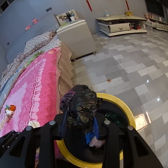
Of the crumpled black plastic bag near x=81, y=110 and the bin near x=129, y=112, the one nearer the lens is the crumpled black plastic bag.
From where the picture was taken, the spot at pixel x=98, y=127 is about 7 cm away.
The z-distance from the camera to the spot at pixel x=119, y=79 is 84 cm.
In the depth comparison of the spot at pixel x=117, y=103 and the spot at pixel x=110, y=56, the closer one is the spot at pixel x=117, y=103.
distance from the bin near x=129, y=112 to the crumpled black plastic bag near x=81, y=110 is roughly 20 cm
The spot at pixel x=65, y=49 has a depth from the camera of 102 cm.
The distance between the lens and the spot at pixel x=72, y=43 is 108 cm.
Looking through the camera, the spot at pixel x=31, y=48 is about 129 cm away.
